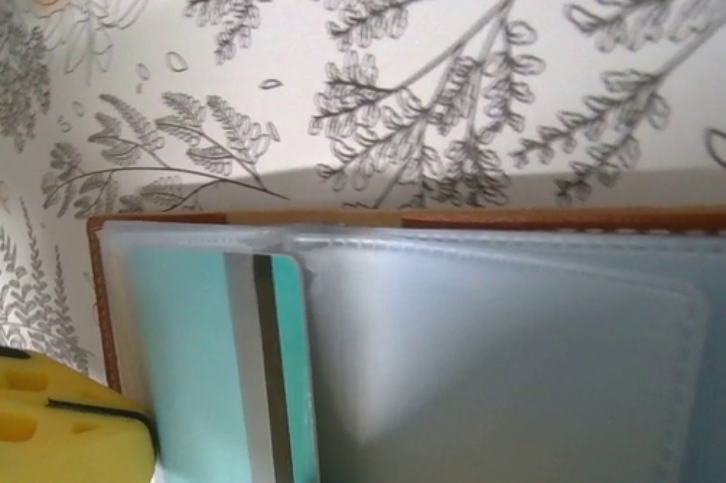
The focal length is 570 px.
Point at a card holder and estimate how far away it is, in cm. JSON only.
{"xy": [504, 394], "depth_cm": 7.4}
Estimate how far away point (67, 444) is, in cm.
11.1
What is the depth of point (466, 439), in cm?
7.9
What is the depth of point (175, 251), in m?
0.116
